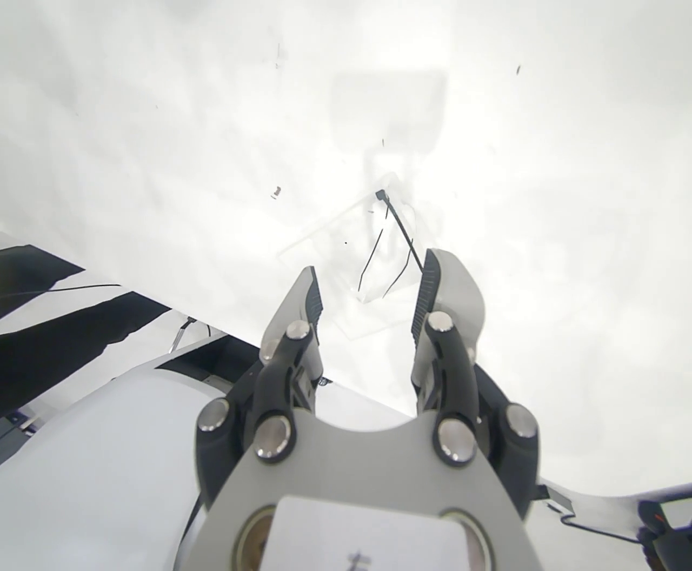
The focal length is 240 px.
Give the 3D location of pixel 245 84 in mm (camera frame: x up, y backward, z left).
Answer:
(116, -153, 77)

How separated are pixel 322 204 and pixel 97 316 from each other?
997 millimetres

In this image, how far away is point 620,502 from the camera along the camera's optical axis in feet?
4.702

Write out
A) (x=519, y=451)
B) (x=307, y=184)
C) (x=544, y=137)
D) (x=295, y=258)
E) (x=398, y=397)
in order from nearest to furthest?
(x=519, y=451)
(x=544, y=137)
(x=307, y=184)
(x=295, y=258)
(x=398, y=397)

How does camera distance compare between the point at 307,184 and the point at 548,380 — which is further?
the point at 548,380

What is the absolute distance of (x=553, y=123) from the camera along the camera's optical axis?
132mm

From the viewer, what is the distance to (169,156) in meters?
0.190

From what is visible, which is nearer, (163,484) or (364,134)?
(364,134)

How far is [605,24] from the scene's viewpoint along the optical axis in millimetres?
110

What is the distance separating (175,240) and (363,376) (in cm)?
24.4

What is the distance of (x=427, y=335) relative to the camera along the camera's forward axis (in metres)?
0.083

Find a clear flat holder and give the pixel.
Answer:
[350,255]

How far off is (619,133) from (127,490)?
19.26 inches

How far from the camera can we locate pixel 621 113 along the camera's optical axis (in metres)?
0.125

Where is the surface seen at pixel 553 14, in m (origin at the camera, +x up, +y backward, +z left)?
(0.118, -0.112, -0.087)

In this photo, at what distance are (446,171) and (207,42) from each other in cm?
16.6

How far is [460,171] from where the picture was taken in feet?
0.504

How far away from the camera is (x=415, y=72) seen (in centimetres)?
13.4
